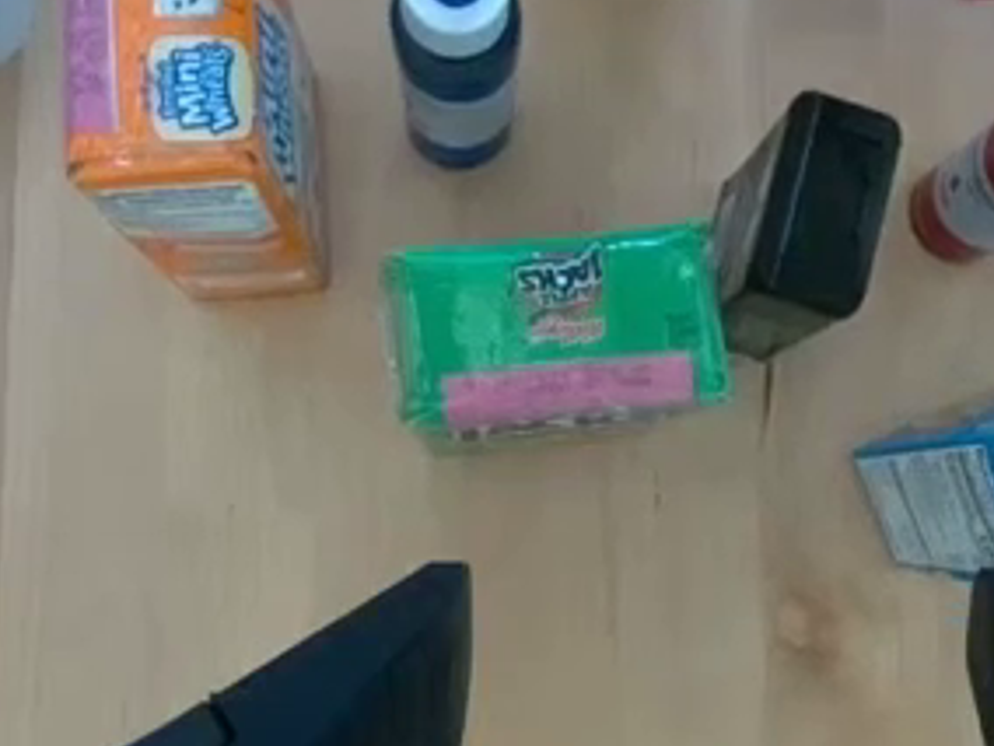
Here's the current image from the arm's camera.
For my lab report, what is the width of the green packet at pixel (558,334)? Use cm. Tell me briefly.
Maybe 4.1 cm.
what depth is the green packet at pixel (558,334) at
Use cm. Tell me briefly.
Around 24.0 cm.
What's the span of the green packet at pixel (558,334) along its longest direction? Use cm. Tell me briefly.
I'd put the green packet at pixel (558,334) at 7.0 cm.
